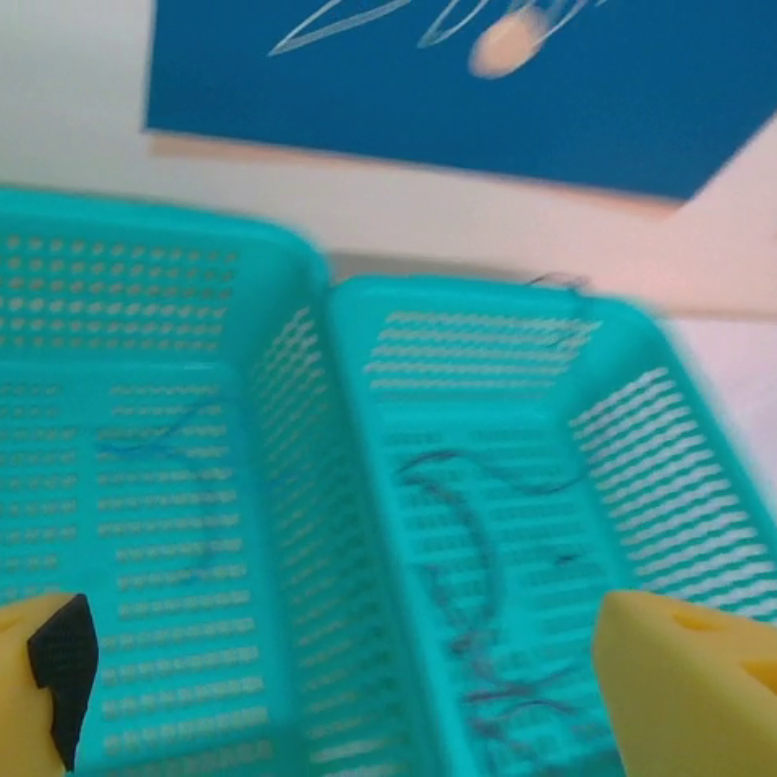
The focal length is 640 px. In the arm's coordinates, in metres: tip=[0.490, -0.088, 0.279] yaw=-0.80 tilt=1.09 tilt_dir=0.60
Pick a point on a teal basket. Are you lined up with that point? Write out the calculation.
Teal basket: pixel (343, 517)
Going straight down, the gripper lands at: (182, 766)
Gap right in the picture ≈ 0.057 m
Gap up in the picture ≈ 0.101 m
Picture right, in the arm's axes = (cos(yaw), sin(yaw)) = (cos(-0.80), sin(-0.80)) = (0.697, -0.717)
Picture up, in the arm's axes = (-sin(yaw), cos(yaw)) = (0.717, 0.697)
Move = gap right * picture right + gap up * picture up = 0.057 * (0.697, -0.717) + 0.101 * (0.717, 0.697) = (0.112, 0.030) m
Goal = tip + move = (0.490, -0.088) + (0.112, 0.030) = (0.602, -0.058) m
Length of the move = sqrt(0.112^2 + 0.030^2) = 0.116 m
Lined up (within 0.02 m)? 0.116 >= 0.02, so no
